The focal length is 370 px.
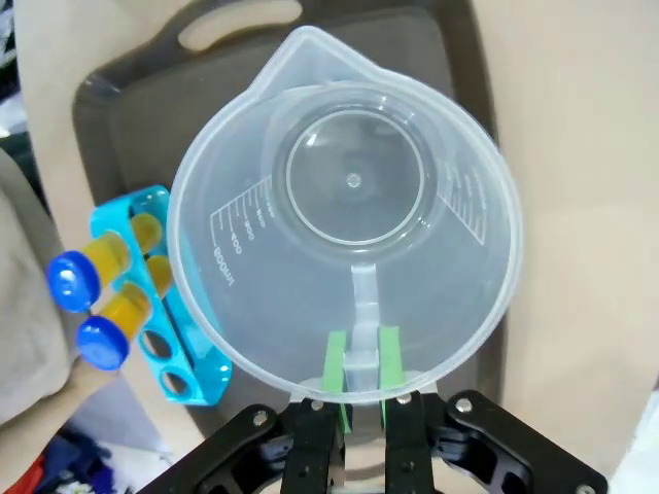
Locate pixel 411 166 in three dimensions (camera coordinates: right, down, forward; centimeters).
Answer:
(4.2, -4.6, 19.5)

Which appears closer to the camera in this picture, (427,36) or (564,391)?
(427,36)

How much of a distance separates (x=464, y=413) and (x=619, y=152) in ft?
0.809

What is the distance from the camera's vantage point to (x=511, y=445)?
0.078 metres

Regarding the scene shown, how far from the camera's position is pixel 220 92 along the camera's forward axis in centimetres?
23.2

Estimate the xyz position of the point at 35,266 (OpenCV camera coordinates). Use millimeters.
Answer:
(-337, 15, 328)

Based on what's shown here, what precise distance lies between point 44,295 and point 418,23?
452 mm

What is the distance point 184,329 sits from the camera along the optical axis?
0.856 feet

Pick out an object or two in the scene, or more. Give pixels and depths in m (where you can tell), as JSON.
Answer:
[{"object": "rack", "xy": [180, 355], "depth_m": 0.248}, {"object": "beaker", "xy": [350, 206]}]

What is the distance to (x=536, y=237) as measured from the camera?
24.9cm

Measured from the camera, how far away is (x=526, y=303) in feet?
0.889

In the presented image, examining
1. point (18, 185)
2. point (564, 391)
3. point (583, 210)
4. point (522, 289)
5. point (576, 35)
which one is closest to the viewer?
point (576, 35)

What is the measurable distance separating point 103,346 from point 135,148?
6.02 inches

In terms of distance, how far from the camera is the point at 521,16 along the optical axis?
0.191 m

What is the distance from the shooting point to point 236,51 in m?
0.220

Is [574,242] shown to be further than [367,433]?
No

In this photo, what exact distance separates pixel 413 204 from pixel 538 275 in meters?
0.135

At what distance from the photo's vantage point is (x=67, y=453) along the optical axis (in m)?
1.882
